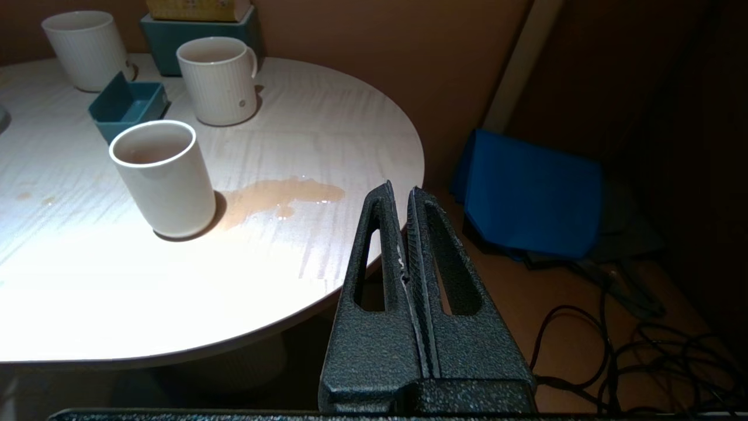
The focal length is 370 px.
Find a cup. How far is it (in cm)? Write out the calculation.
Pixel: (154, 149)
Endpoints: (146, 122), (181, 237)
Size in pixels = √((181 - 146)² + (237 - 122)²) = 120 px
Physical size ≈ 11.7 cm
Depth = focal length · physical size / size in pixels = 370 · 11.7 / 120 = 36.1 cm
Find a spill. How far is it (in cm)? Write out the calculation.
Pixel: (269, 195)
Endpoints: (226, 207), (342, 189)
Size in pixels = √((342 - 226)² + (207 - 189)²) = 117 px
Physical size ≈ 13.3 cm
Depth = focal length · physical size / size in pixels = 370 · 13.3 / 117 = 42.1 cm
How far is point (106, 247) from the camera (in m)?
0.373
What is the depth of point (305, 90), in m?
0.634
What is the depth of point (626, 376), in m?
0.588
